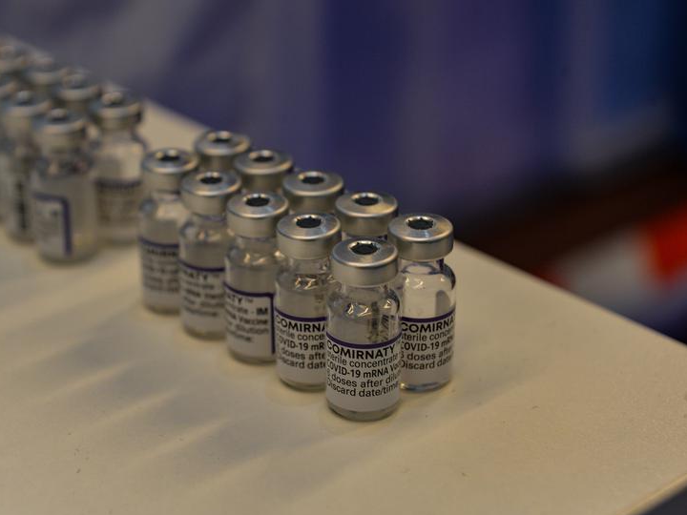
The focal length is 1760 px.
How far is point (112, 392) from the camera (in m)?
0.390
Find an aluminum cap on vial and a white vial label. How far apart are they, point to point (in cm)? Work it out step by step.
Aluminum cap on vial: pixel (422, 236), depth ≈ 36.9 cm
White vial label: pixel (363, 374), depth ≈ 36.6 cm
Difference in the image plane ≈ 3.1 cm
Depth difference = 36.9 - 36.6 = 0.3 cm
Straight-line distance = sqrt(difference in the image plane^2 + depth difference^2) = sqrt(3.1^2 + 0.3^2) = 3.1 cm
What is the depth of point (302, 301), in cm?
37.5
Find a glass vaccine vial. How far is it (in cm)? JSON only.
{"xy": [363, 331], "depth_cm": 36.4}
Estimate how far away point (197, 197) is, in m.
0.395
